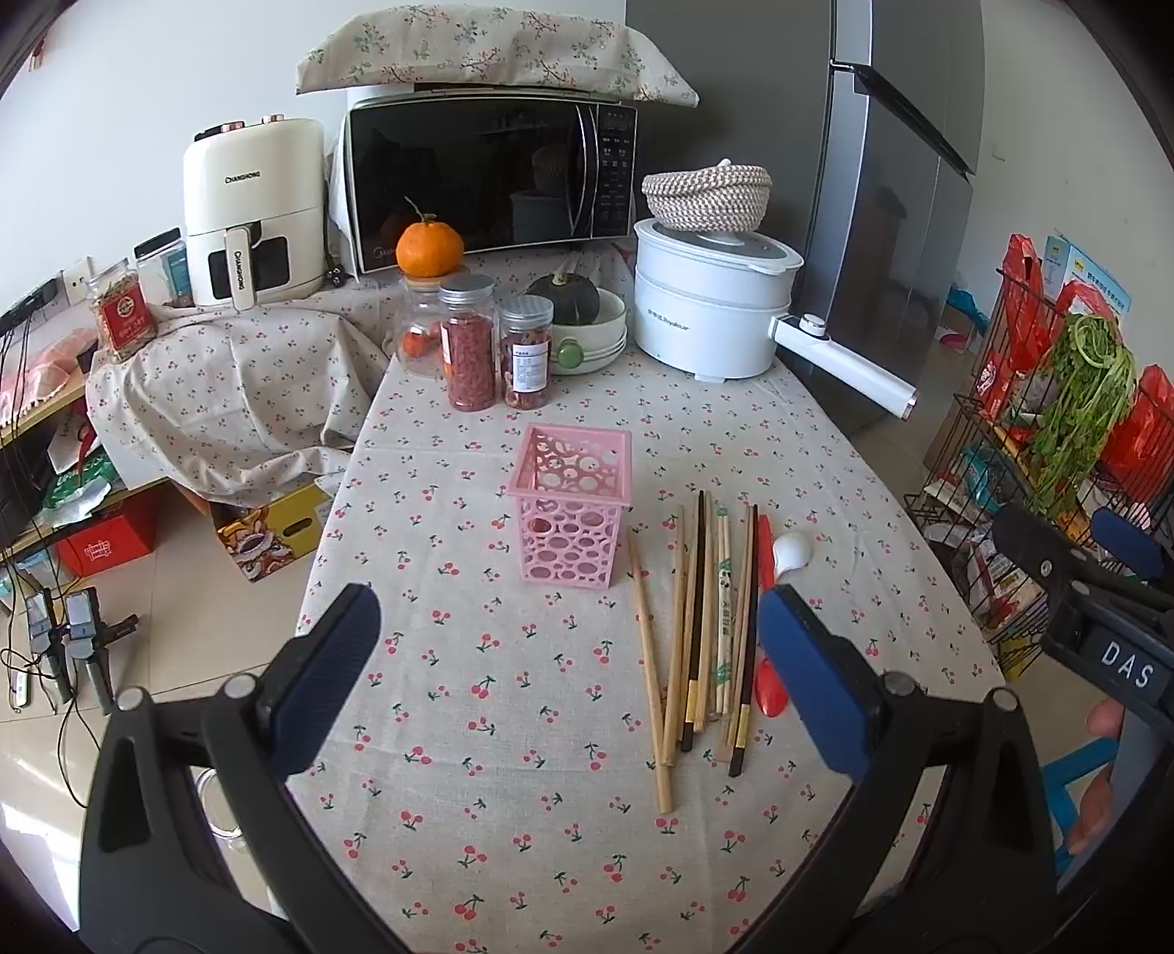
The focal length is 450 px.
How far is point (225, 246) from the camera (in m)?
0.41
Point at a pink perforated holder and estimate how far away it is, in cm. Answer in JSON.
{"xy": [572, 531], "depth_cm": 29.9}
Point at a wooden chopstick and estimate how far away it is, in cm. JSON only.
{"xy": [633, 555], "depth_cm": 36.3}
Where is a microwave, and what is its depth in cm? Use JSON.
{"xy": [515, 166], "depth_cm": 55.4}
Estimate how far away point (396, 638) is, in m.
0.29
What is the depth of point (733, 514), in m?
0.41
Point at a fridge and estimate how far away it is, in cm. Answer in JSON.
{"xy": [882, 177], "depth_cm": 47.8}
